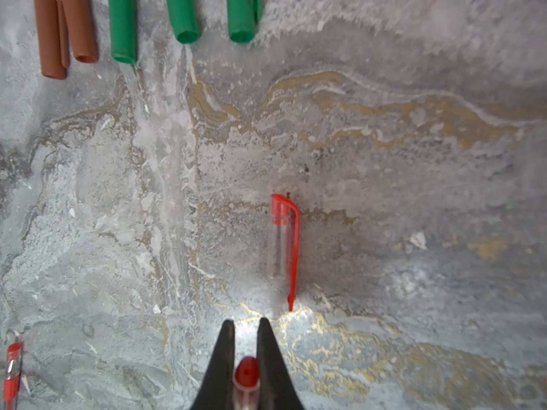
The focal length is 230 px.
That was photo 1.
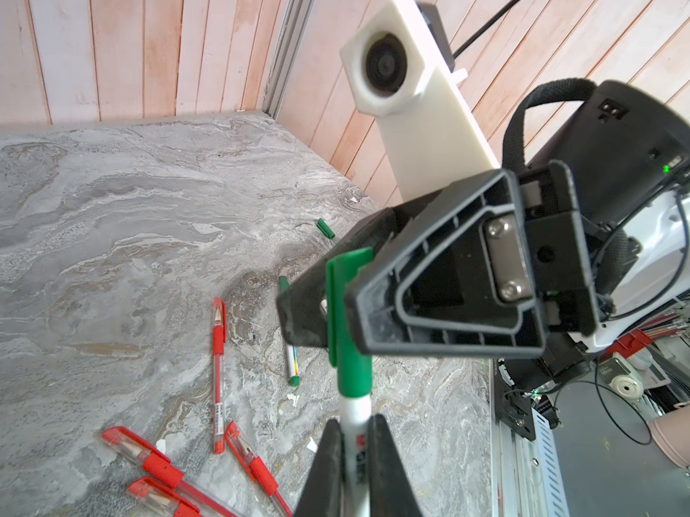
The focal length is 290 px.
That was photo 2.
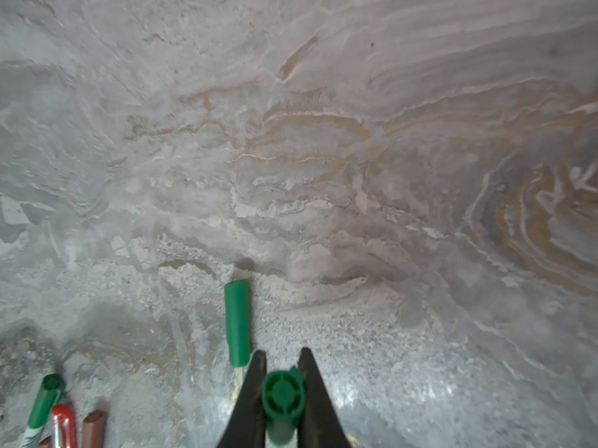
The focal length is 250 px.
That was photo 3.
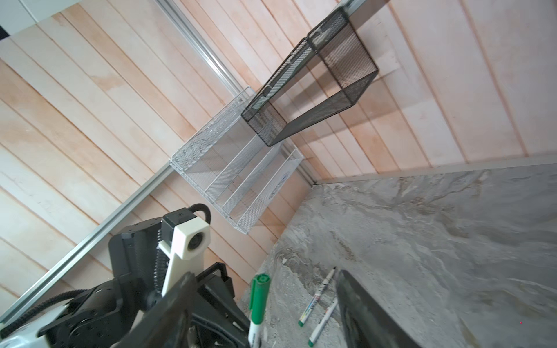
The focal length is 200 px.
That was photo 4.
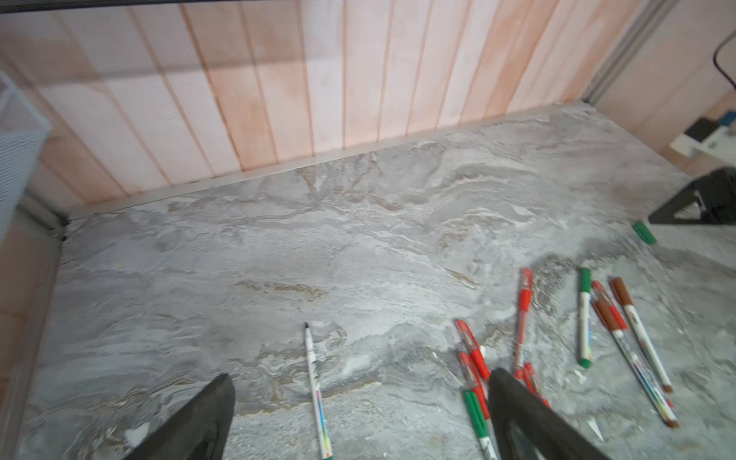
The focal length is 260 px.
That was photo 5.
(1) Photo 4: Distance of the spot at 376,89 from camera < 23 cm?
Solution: no
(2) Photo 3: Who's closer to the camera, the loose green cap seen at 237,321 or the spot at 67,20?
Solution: loose green cap seen at 237,321
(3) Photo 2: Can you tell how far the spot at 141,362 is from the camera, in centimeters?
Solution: 26.4
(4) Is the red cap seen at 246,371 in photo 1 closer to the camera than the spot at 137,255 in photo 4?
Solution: yes
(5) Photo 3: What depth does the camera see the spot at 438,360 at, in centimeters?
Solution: 11.6
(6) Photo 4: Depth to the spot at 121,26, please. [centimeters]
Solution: 62.2
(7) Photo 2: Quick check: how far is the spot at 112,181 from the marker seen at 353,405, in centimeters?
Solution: 44.0
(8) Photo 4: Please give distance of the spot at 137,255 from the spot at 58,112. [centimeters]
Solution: 57.2
